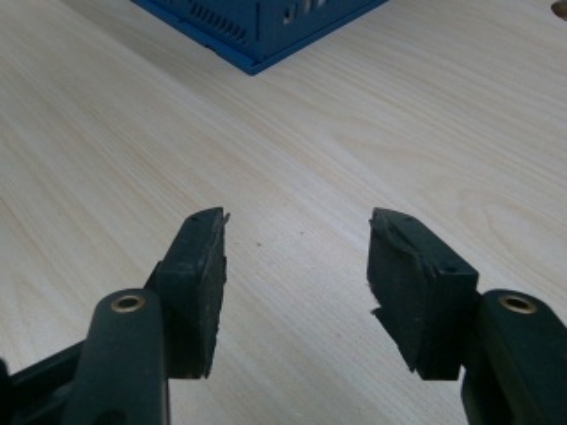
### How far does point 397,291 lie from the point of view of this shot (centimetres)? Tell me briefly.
Around 8.5 centimetres.

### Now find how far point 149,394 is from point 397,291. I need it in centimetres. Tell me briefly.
Approximately 5.6 centimetres.

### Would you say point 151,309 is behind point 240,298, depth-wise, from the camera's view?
No

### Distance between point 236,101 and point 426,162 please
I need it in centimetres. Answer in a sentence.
That's roughly 12.1 centimetres.

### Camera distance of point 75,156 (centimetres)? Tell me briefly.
Approximately 21.1 centimetres.

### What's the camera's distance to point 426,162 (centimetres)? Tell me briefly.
Approximately 22.4 centimetres.

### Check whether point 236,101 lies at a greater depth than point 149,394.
Yes

